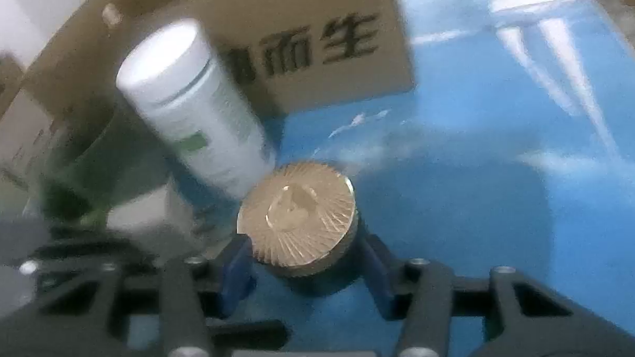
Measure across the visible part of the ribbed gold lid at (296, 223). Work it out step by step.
Actual size: about 4.6 cm
Opposite edges: (265, 264), (337, 171)
Size in pixels = sqrt((337 - 265)^2 + (264 - 171)^2) = 118 px
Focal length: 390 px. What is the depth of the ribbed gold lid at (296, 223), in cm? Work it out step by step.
Depth = focal length * actual size / size in pixels = 390 * 4.6 / 118 = 15.2 cm
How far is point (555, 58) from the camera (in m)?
0.249
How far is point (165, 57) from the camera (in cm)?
18.1
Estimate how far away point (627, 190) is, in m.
0.174
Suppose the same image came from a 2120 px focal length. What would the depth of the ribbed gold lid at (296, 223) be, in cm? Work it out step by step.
Depth = focal length * actual size / size in pixels = 2120 * 4.6 / 118 = 82.6 cm
